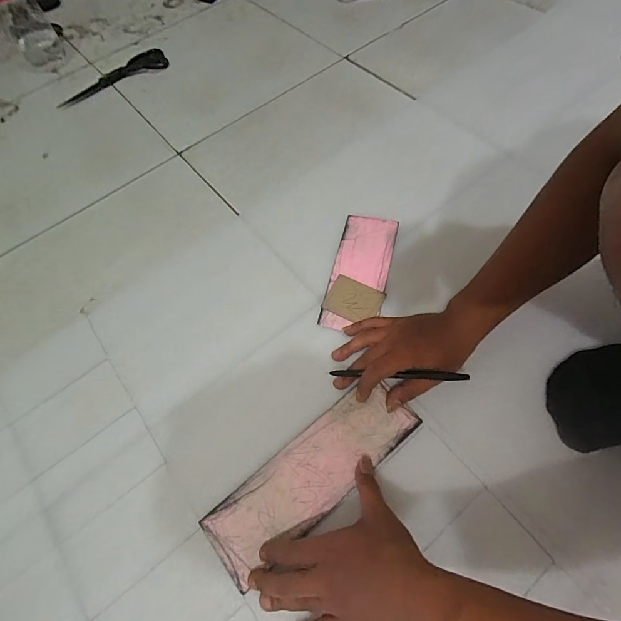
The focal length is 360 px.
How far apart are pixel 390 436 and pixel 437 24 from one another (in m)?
0.850

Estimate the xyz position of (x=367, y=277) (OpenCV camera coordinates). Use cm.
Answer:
(7.8, -4.6, 49.2)

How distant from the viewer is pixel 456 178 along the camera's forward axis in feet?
1.878

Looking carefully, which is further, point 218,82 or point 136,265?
point 218,82

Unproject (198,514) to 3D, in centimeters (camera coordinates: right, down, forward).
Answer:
(-11.9, 21.7, 37.9)

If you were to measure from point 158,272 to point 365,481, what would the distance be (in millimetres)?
396

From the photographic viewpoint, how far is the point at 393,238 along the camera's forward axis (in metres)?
0.513

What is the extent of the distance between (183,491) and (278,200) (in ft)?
1.390

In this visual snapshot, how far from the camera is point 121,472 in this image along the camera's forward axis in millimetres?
401

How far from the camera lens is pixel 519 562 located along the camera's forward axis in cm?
34.2

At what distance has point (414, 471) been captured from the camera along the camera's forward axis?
38.4 centimetres

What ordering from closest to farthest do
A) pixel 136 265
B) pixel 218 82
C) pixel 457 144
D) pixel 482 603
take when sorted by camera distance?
1. pixel 482 603
2. pixel 136 265
3. pixel 457 144
4. pixel 218 82

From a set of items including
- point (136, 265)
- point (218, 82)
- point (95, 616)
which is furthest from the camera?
point (218, 82)

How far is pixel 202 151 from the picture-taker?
62.7cm

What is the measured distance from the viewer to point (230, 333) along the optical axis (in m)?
0.476

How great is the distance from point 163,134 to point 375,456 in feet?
2.140

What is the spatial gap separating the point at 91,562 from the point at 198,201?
48.4cm

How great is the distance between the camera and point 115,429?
42.3 cm

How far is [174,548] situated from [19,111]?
2.763 ft

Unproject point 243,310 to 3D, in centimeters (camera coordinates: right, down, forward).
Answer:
(-9.2, 0.0, 49.1)

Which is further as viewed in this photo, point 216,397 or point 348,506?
point 216,397

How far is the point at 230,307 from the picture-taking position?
49.5cm
